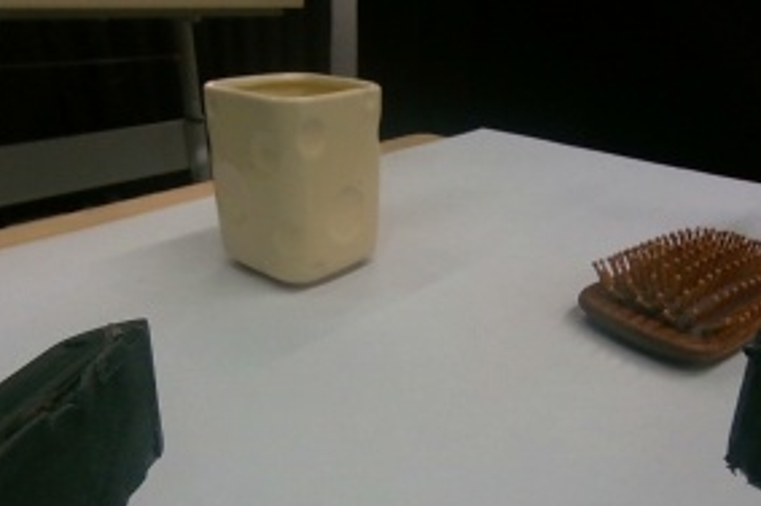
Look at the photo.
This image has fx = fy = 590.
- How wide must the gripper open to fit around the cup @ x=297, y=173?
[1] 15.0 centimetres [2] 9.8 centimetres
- 2
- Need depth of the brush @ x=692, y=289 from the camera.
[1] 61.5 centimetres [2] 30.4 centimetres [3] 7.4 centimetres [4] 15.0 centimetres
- 2
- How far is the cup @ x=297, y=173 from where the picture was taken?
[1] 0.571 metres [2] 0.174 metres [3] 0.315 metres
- 3
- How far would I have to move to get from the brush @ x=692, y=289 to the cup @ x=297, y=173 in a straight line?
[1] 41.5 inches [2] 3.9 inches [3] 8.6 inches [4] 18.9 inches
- 3
